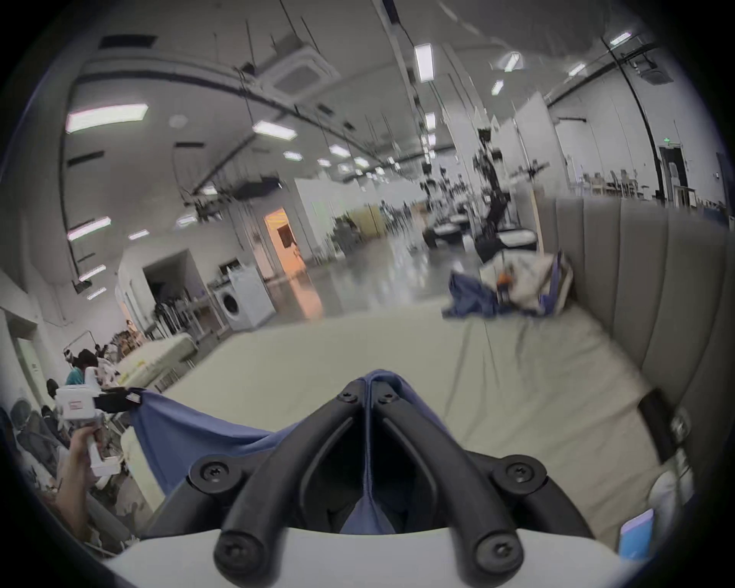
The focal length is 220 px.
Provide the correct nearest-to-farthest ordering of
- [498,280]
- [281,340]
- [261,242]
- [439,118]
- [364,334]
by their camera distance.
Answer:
[498,280] < [364,334] < [281,340] < [439,118] < [261,242]

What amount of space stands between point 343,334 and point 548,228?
0.954m

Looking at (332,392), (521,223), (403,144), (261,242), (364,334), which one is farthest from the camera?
(261,242)

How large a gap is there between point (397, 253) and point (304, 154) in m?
5.307

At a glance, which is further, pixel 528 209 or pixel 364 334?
pixel 528 209

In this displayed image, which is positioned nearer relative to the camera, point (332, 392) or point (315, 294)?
point (332, 392)

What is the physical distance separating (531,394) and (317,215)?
754.7cm

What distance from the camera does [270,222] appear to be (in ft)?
23.685

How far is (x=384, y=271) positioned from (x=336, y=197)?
5030 millimetres

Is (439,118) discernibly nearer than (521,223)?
No

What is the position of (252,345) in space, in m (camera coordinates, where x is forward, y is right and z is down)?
(1.134, -0.672, 0.299)

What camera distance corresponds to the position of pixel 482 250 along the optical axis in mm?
2180

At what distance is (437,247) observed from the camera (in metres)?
3.942

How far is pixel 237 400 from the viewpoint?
0.666 m

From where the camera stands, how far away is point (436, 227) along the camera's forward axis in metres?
3.815

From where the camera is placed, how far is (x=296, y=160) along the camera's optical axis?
6.622 m

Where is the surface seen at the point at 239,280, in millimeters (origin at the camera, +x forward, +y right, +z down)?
(2800, -1857, -210)

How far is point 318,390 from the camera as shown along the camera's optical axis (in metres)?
0.624

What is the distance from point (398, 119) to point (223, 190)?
6.584 m

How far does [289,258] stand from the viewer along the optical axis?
7.427m

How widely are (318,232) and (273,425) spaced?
23.149ft

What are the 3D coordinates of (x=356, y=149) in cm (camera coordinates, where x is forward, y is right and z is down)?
(667.4, -37.7, -519.6)

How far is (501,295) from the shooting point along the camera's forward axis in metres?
0.693
